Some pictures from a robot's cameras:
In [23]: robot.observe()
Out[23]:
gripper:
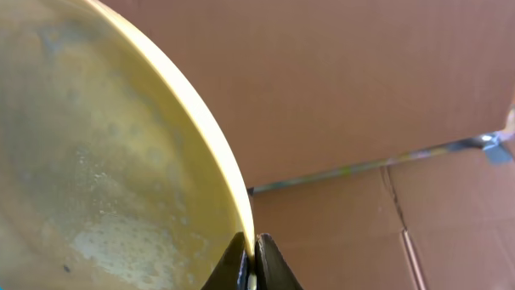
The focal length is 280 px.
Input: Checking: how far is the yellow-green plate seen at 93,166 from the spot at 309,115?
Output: That's roughly 59.6 cm.
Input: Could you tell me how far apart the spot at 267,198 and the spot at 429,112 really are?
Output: I'd say 54.9 cm.
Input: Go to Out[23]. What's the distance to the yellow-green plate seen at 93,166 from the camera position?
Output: Maybe 13.2 cm.
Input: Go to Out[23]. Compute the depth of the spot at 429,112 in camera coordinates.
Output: Maybe 68.1 cm.
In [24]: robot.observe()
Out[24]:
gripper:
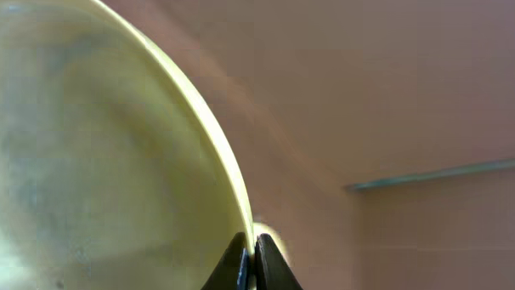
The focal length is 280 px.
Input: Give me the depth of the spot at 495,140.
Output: Estimated at 63.6 cm.
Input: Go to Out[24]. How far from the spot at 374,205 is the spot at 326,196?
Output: About 24.2 cm apart.
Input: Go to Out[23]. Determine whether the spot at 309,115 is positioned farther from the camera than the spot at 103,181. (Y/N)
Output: Y
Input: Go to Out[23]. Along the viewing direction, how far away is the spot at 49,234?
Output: That's 15.2 cm.
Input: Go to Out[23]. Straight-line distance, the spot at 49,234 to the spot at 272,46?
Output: Roughly 47.7 cm.
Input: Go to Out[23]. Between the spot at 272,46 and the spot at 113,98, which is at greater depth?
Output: Farther: the spot at 272,46
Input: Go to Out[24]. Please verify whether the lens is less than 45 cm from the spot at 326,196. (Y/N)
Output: N
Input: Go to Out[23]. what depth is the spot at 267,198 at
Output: That's 96.3 cm.
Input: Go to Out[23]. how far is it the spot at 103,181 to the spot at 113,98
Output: About 4.4 cm, straight-line.
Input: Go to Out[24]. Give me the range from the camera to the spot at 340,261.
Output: Somewhere near 69.6 cm.
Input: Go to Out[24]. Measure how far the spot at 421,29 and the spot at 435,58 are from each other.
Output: My estimate is 7.3 cm.
